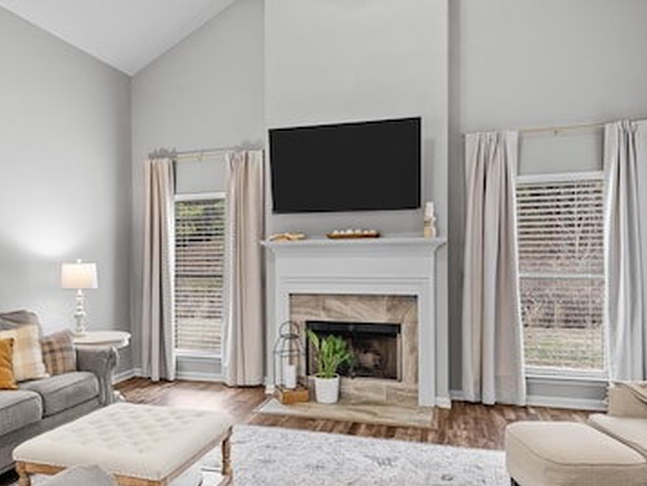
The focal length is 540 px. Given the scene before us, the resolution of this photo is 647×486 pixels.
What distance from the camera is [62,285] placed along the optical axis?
4515mm

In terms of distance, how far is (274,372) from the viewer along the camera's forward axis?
5.21 metres

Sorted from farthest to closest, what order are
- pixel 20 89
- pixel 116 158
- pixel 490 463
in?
pixel 116 158 → pixel 20 89 → pixel 490 463

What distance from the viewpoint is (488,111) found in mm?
5130

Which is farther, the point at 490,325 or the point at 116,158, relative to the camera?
the point at 116,158

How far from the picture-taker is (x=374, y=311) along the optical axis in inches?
196

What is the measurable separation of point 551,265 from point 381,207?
160 centimetres

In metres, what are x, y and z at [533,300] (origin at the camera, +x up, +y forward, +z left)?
(-0.52, 5.04, -1.87)

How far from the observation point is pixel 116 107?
5.80 meters

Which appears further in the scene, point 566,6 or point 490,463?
point 566,6

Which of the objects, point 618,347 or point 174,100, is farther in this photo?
point 174,100

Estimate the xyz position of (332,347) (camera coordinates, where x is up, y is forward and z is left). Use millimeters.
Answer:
(-965, 4970, -69)

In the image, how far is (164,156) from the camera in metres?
5.95

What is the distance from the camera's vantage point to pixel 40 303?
4633mm

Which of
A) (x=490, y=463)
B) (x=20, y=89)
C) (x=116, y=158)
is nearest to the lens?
(x=490, y=463)

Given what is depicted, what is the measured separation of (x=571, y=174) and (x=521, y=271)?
926mm

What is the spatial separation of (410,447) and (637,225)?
8.82 ft

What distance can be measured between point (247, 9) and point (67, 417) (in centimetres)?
438

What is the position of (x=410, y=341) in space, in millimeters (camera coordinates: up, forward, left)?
(-896, 4923, -766)

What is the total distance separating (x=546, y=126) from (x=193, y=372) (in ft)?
13.9

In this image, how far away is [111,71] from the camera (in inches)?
225

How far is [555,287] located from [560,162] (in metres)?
1.10

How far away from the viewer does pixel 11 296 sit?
14.2 ft
